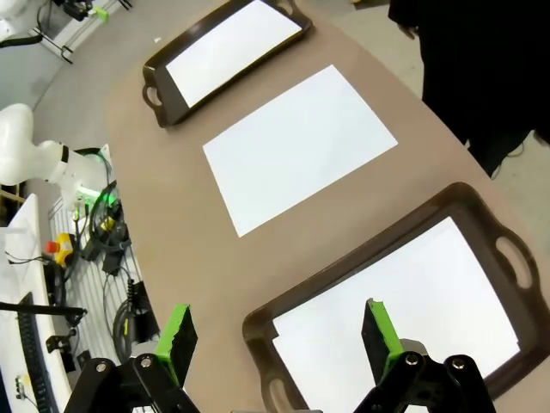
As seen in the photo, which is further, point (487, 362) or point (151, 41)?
point (151, 41)

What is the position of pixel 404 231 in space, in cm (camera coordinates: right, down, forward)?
(17.5, 2.0, 40.4)

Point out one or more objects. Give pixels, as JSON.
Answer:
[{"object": "wrists", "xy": [406, 28]}]

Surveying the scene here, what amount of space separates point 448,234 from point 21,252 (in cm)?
128.0

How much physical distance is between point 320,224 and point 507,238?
0.907 feet

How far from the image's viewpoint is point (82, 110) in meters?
2.561

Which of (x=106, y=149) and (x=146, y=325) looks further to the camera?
(x=106, y=149)

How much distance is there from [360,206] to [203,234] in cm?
27.0

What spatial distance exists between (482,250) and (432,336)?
137 millimetres

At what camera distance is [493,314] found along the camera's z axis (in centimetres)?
33.5

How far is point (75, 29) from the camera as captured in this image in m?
2.988

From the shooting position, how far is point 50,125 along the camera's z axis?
111.34 inches

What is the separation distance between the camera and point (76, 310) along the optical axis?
0.667 m

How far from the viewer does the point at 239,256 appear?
0.497 meters

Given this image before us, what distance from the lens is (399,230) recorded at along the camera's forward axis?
40.1 centimetres

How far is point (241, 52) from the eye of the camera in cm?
62.0

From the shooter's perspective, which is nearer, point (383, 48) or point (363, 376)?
point (363, 376)

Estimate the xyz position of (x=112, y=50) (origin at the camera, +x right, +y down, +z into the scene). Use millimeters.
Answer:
(-1809, -1817, 2712)
